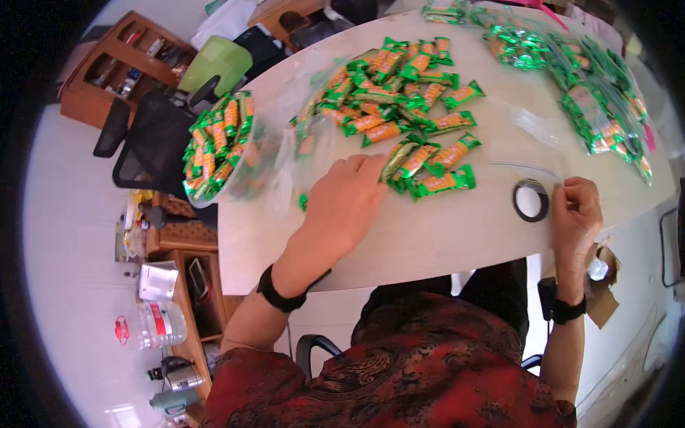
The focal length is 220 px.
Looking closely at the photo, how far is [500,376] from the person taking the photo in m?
0.164

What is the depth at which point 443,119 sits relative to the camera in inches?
10.53

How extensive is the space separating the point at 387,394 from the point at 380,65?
481 millimetres

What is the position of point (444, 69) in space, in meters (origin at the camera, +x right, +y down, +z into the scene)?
(0.169, -0.253, 0.290)

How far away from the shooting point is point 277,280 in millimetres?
228

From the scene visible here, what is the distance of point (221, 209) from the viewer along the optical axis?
1.530ft

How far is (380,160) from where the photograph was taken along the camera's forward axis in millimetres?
248

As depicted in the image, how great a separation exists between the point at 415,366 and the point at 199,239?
117.7 cm

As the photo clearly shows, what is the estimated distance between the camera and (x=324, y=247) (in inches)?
8.81

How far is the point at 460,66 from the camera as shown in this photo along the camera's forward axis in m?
0.280

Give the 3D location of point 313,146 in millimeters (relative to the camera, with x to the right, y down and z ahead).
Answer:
(-50, -116, 362)

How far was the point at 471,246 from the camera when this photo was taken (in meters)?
0.251

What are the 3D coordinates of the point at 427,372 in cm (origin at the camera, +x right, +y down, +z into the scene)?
(9.9, 19.2, 20.1)

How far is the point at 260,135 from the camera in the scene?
13.38 inches

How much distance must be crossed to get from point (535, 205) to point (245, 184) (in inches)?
18.56

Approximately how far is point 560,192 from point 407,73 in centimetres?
28.2
